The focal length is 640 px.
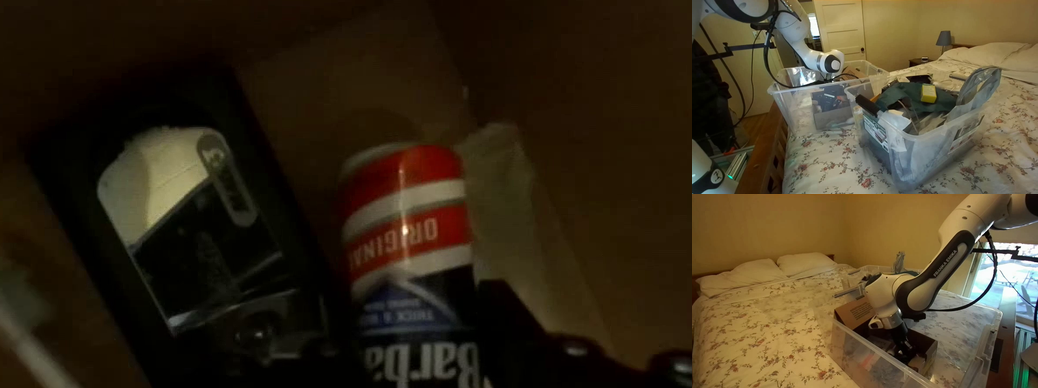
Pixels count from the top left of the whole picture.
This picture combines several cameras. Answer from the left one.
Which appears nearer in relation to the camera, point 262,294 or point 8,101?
point 8,101

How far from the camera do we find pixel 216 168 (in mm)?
161

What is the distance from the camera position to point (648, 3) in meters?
0.132

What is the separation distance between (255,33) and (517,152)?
3.22 inches

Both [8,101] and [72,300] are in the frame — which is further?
[72,300]

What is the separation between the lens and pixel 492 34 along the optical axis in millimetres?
185

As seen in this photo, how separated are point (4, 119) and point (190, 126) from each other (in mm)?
43

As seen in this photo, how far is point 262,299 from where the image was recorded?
162 millimetres

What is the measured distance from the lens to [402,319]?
0.479 ft

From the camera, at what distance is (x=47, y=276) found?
0.547 ft

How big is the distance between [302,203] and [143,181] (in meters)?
0.050

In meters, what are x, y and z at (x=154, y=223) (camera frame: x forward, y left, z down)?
(0.154, 0.047, 0.007)

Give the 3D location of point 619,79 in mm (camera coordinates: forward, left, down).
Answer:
(148, -60, -25)

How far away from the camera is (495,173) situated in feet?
0.622

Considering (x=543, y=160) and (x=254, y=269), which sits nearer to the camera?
(x=254, y=269)

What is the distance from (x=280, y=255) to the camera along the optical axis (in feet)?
0.541

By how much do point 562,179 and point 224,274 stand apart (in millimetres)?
95
